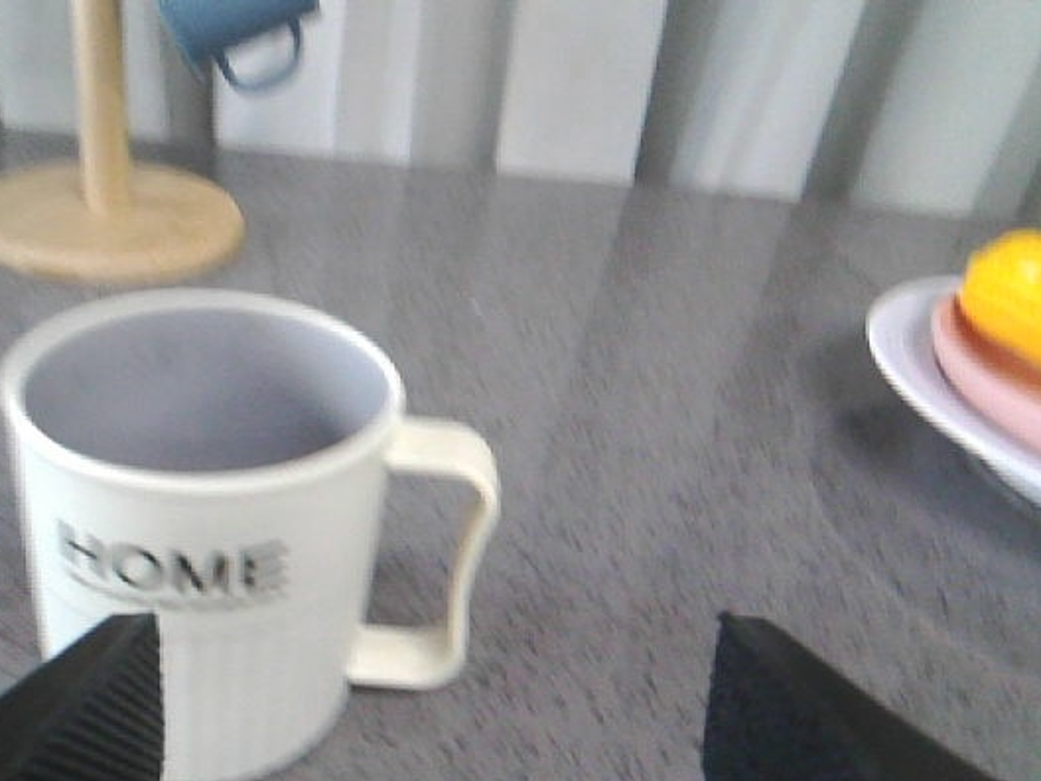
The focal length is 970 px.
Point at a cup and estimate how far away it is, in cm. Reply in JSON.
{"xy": [209, 438], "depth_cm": 26.4}
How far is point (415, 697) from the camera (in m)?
0.27
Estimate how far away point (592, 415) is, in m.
0.41
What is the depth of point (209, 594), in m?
0.20
